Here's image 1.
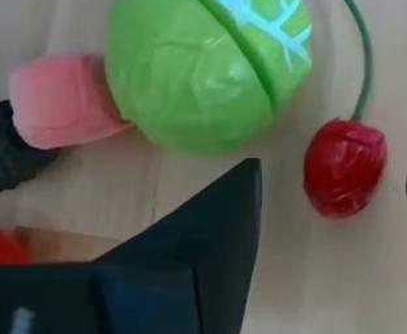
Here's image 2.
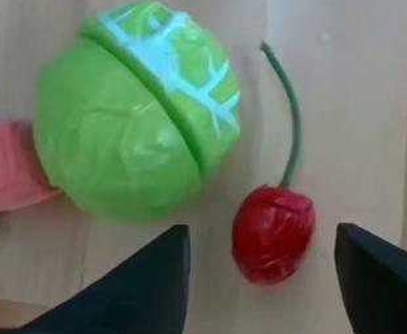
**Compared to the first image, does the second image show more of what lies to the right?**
yes

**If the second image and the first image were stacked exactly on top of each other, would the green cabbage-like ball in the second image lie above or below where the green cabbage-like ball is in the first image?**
below

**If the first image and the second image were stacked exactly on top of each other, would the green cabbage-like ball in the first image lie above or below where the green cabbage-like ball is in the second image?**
above

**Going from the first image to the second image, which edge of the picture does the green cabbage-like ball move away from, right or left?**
right

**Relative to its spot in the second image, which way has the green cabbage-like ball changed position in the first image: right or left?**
right

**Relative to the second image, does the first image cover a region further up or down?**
down

